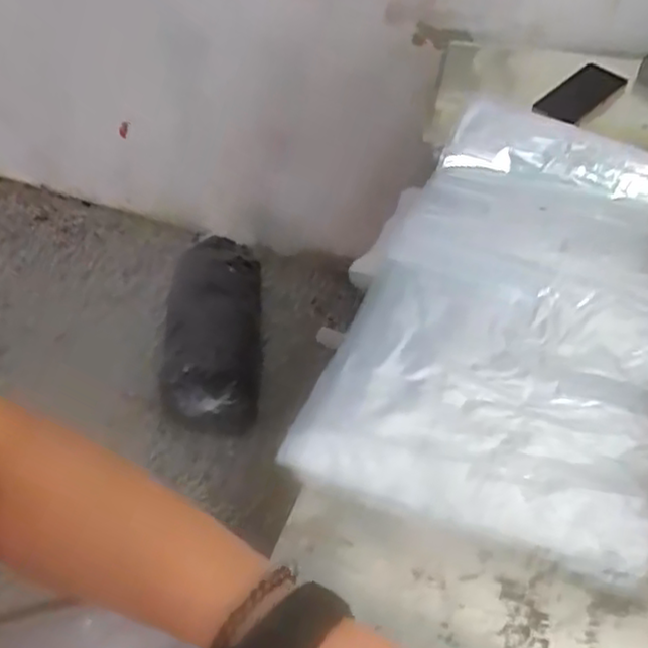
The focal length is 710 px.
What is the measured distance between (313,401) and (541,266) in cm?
33.8

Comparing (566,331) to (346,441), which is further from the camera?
(566,331)

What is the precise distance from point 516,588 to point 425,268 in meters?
0.414

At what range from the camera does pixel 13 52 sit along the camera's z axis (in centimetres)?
168.0

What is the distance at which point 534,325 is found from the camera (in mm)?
865

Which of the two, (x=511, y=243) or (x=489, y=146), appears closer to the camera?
(x=511, y=243)

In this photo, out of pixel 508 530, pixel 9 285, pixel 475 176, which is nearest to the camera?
pixel 508 530

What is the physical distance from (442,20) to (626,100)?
35.1cm

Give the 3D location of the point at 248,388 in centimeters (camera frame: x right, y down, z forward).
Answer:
(-15.0, 12.9, 141.2)

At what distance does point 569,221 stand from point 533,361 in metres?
0.298

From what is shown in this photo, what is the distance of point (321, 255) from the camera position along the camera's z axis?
1.781 meters

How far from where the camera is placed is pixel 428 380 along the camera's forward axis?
0.807 m

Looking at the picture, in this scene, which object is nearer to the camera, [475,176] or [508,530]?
[508,530]

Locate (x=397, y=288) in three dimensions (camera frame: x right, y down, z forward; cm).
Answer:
(9.5, -4.5, 92.3)

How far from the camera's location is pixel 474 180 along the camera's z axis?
1044 mm

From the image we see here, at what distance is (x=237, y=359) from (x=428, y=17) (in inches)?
28.84

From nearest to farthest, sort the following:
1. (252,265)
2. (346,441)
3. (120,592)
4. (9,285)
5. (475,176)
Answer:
(120,592) → (346,441) → (475,176) → (252,265) → (9,285)

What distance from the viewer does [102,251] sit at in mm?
1854

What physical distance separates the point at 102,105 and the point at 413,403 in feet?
4.263

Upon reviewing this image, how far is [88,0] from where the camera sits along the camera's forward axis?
1.546 metres

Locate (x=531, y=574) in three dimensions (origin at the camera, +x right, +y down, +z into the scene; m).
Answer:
(0.197, 0.238, 0.671)

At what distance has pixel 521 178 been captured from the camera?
1.050 m

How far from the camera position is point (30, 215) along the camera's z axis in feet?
6.254
